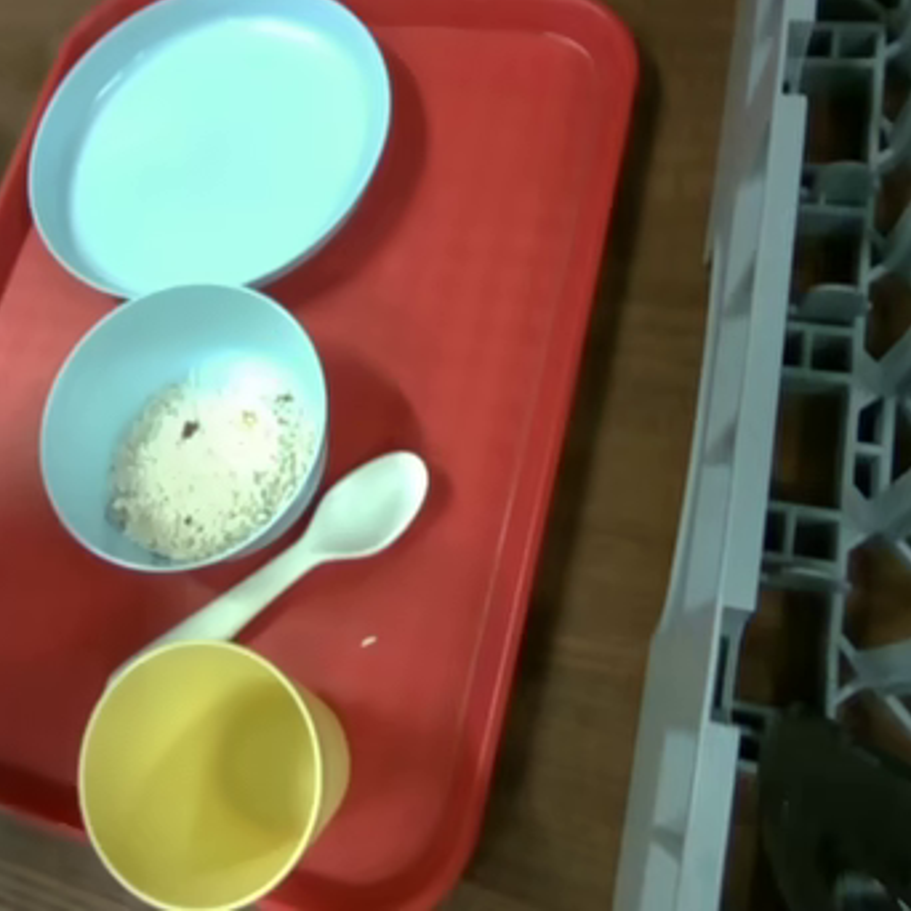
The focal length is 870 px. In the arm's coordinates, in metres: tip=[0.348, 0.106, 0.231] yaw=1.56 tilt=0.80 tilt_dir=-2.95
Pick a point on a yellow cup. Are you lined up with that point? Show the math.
Yellow cup: pixel (211, 755)
Spot straight below the gripper: (482, 749)
Offset right in the image ≈ -0.100 m
Offset up in the image ≈ -0.003 m
Image right, in the arm's axes = (cos(yaw), sin(yaw)) = (cos(1.56), sin(1.56)) = (0.011, 1.000)
Image up, in the arm's axes = (-sin(yaw), cos(yaw)) = (-1.000, 0.011)
Move = offset right · image right + offset up · image up = -0.100 · (0.011, 1.000) + (-0.003) · (-1.000, 0.011) = (0.002, -0.100) m
Goal = tip + move = (0.348, 0.106) + (0.002, -0.100) = (0.350, 0.006) m
Length of the move = √(0.002² + (-0.100)²) = 0.100 m
Lined up (within 0.02 m)? 0.100 ≥ 0.02, so no
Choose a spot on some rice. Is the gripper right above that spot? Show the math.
Rice: pixel (217, 446)
Spot straight below the gripper: (482, 749)
Offset right in the image ≈ -0.106 m
Offset up in the image ≈ 0.119 m
Image right, in the arm's axes = (cos(yaw), sin(yaw)) = (cos(1.56), sin(1.56)) = (0.011, 1.000)
Image up, in the arm's axes = (-sin(yaw), cos(yaw)) = (-1.000, 0.011)
Move = offset right · image right + offset up · image up = -0.106 · (0.011, 1.000) + 0.119 · (-1.000, 0.011) = (-0.120, -0.105) m
Goal = tip + move = (0.348, 0.106) + (-0.120, -0.105) = (0.228, 0.001) m
Length of the move = √((-0.120)² + (-0.105)²) = 0.159 m
Lined up (within 0.02 m)? 0.159 ≥ 0.02, so no
